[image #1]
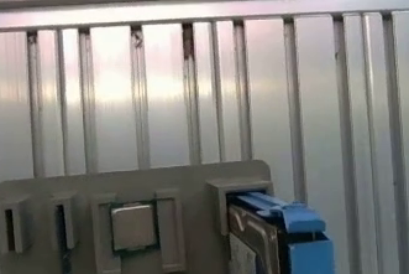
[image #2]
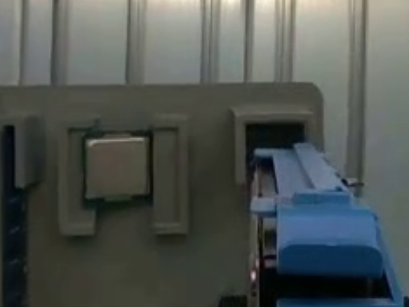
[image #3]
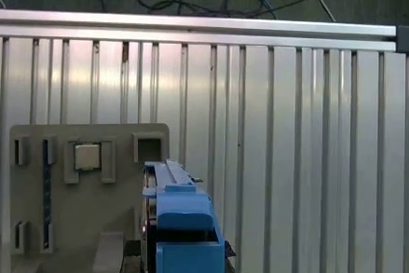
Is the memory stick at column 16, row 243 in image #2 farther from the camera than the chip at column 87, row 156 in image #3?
No
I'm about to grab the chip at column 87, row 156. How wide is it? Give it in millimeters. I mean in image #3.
About 32 mm
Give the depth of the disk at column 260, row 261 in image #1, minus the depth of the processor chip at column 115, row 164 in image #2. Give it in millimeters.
-98 mm
